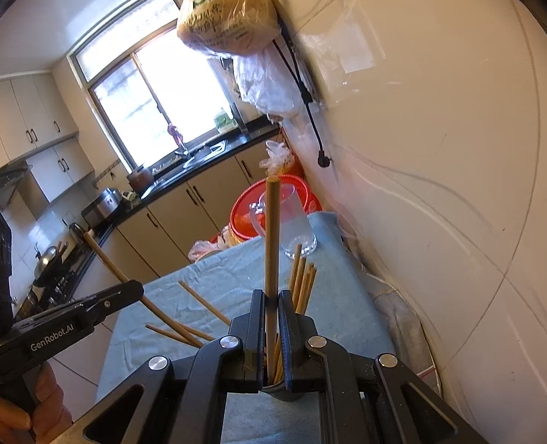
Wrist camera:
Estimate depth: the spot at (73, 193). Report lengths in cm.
about 160.3 cm
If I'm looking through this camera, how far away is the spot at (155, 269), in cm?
about 177.3 cm
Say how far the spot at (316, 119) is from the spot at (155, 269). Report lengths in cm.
about 178.1 cm
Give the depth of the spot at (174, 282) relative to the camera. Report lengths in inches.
about 24.5 in
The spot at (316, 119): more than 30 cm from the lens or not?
yes
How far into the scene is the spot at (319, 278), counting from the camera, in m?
about 0.442 m
